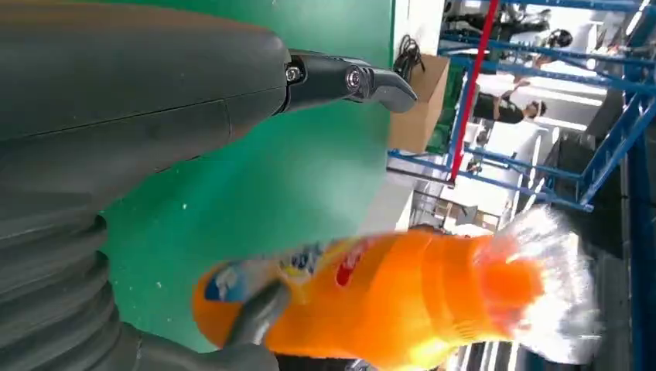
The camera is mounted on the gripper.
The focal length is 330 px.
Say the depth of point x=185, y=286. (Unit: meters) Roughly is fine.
The camera is 0.41 m from point x=185, y=286.
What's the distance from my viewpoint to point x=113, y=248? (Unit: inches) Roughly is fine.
Maybe 12 in.
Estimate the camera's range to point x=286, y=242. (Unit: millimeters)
Its depth is about 634 mm.
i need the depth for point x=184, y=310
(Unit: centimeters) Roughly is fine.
Looks like 42 cm.
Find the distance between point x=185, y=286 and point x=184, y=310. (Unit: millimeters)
Estimated: 38 mm.
